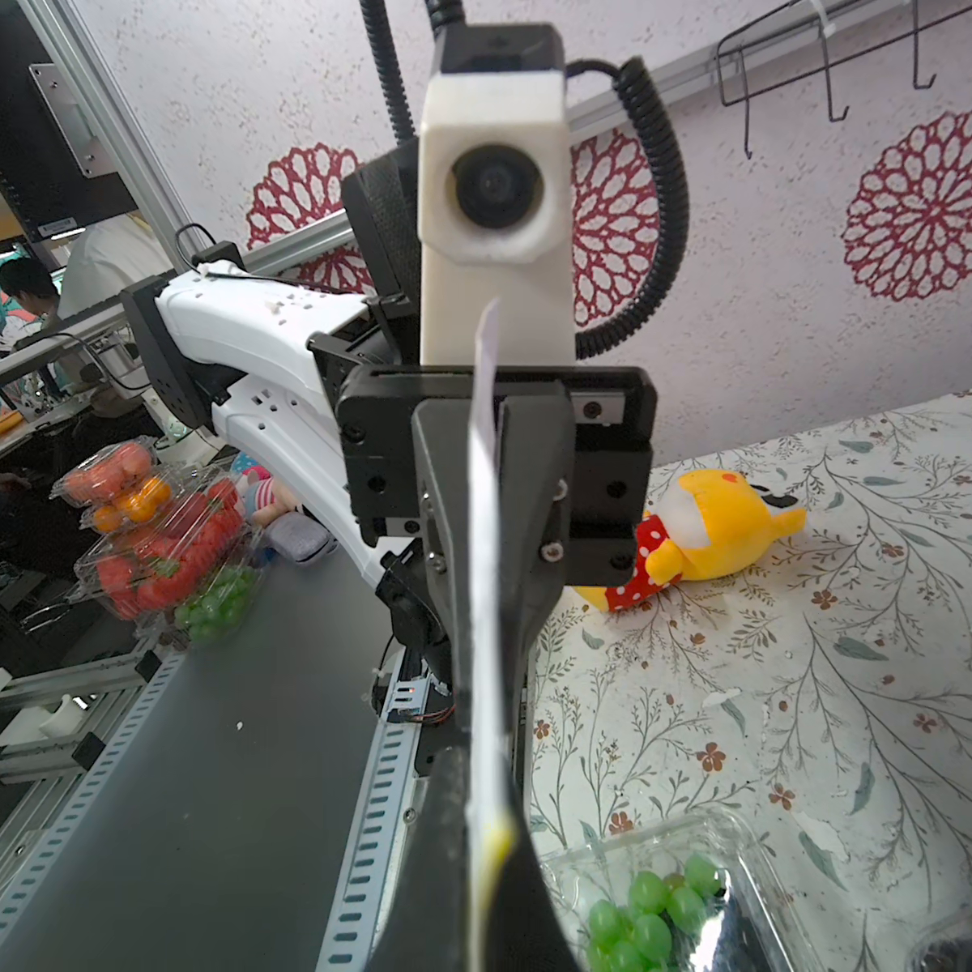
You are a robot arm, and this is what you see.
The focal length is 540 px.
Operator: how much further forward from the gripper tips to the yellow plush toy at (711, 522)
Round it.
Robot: 0.33 metres.
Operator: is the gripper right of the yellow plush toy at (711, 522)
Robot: No.
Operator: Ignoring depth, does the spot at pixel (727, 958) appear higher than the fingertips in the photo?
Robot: No.
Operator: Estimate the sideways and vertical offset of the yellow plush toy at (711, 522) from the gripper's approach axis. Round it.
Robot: Right 0.20 metres, down 0.15 metres.
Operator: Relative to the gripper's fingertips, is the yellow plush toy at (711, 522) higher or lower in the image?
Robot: Higher.
